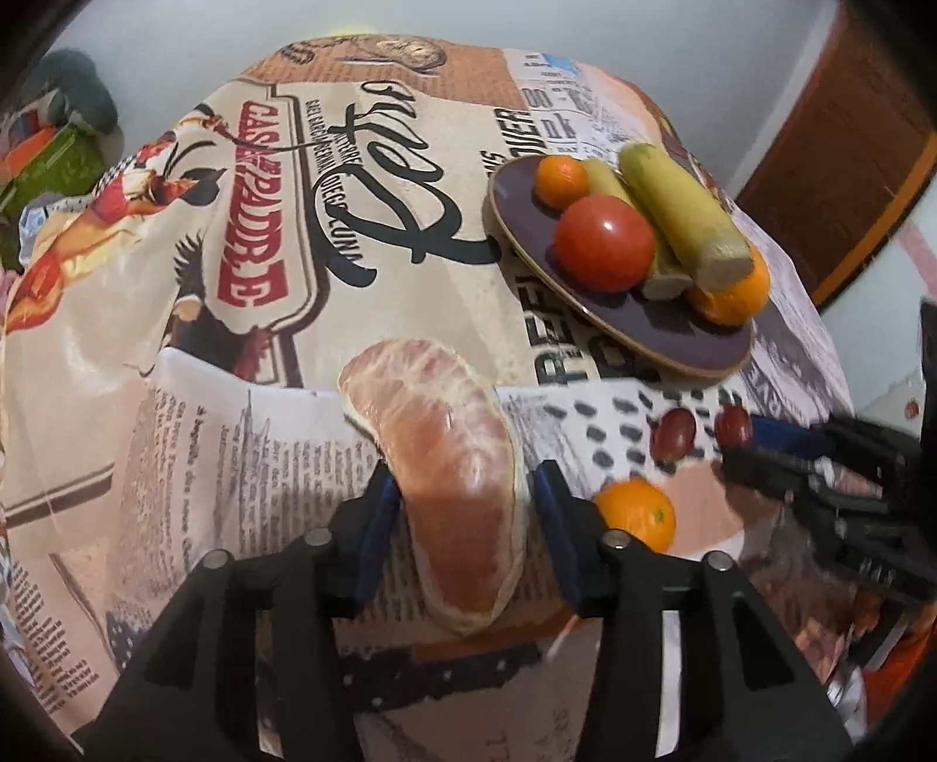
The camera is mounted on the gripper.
- After mirroring the image left-to-right, would the peeled pomelo segment located at [440, 427] sit to the left or right of the orange located at [632, 506]?
- right
- Coming at the red fruit located at [603, 244] from the same side as the peeled pomelo segment located at [440, 427]: is that the right or left in the camera image?
- left
